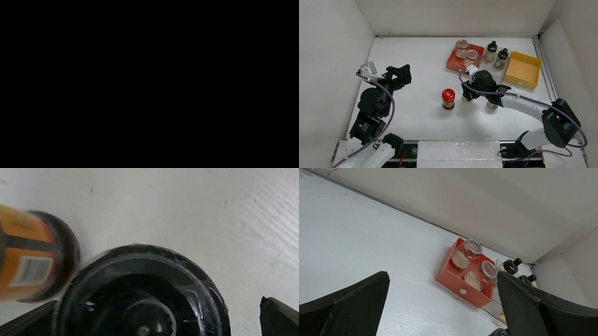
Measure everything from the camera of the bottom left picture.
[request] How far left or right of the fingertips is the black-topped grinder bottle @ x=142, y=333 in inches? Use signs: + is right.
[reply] -0.2
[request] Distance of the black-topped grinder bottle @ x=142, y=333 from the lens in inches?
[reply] 4.5
